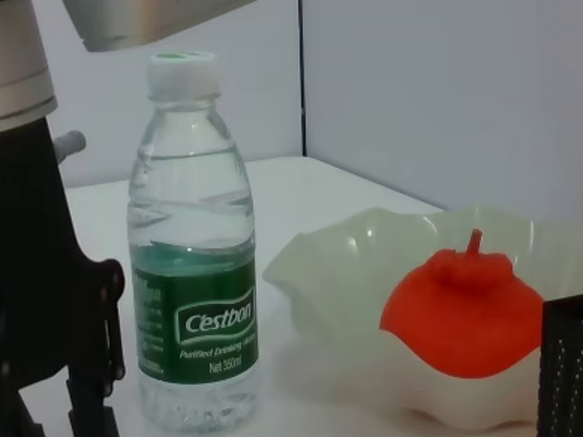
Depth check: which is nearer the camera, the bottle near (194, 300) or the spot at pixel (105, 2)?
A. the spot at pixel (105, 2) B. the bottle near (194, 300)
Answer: A
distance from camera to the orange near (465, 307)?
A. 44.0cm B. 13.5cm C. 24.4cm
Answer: A
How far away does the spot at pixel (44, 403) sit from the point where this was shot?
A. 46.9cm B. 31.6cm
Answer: A
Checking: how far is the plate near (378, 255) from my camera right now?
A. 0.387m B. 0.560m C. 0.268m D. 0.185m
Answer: B
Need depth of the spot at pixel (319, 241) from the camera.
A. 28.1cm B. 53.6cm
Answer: B
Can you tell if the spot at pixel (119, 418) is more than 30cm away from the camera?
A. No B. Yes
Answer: B
